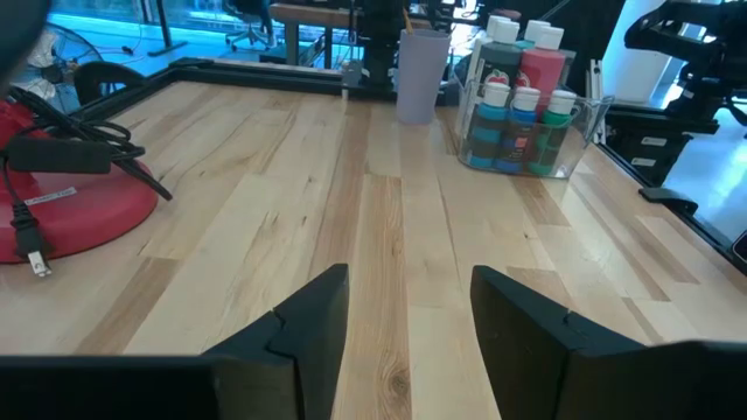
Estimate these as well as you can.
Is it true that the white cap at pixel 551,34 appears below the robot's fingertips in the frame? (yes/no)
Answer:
No.
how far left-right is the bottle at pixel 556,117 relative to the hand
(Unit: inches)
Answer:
Just about 7.9 inches right.
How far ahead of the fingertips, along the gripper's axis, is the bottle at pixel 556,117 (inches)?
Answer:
14.1 inches in the pointing direction.
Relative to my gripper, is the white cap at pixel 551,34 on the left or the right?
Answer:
Pretty sure it's right.
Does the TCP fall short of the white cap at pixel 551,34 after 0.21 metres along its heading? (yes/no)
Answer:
Yes.
